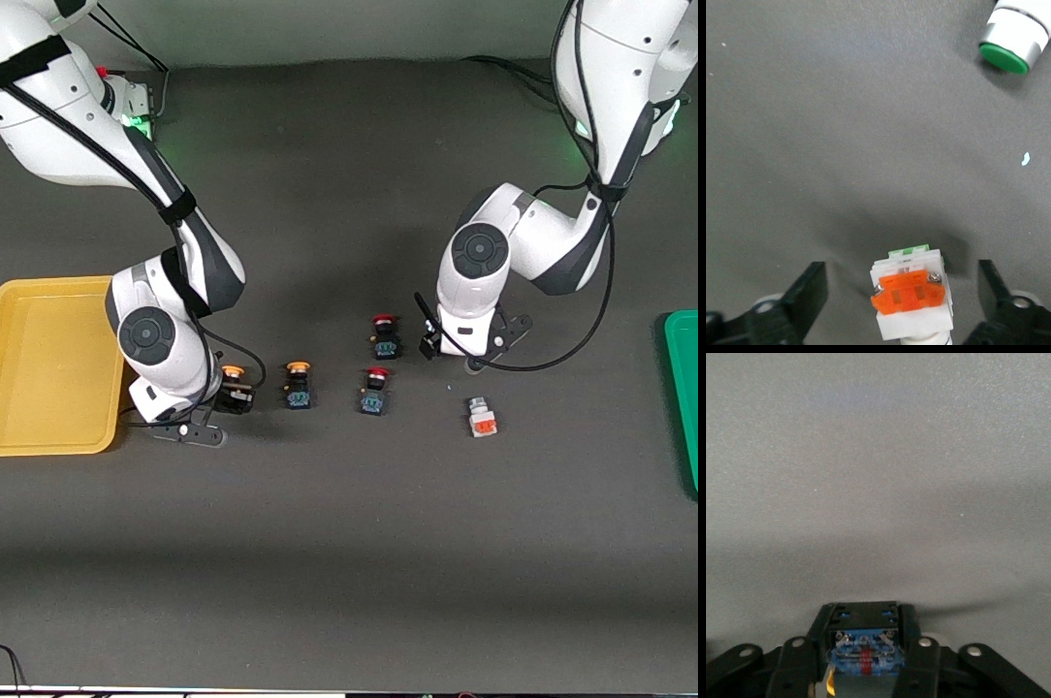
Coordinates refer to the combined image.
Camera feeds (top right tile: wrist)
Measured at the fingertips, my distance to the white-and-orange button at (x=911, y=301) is 3 centimetres.
